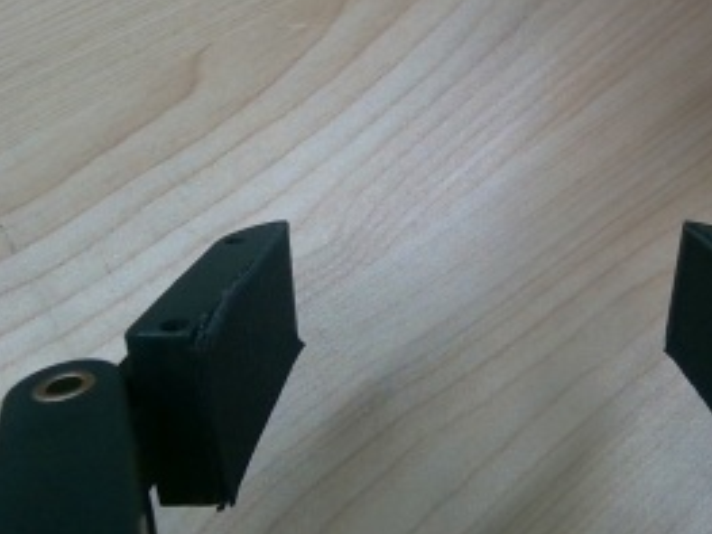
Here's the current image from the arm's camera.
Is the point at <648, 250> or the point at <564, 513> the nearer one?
The point at <564, 513>
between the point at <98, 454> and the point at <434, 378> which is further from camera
The point at <434, 378>
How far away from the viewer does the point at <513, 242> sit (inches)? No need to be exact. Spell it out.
Five inches
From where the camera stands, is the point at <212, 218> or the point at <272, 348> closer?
The point at <272, 348>
